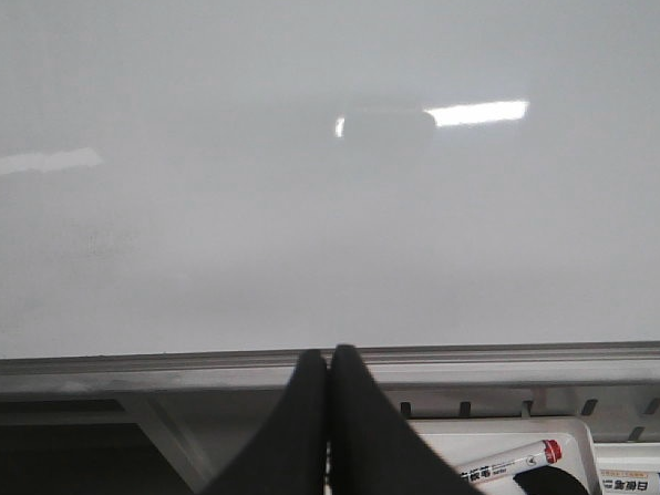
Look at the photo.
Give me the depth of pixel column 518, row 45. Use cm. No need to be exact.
22 centimetres
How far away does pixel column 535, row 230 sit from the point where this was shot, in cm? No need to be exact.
24 centimetres
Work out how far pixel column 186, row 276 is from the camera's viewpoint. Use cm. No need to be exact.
26 centimetres
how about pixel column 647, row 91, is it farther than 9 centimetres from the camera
yep
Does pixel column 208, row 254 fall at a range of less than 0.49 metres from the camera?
yep
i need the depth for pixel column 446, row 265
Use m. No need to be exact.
0.25 metres
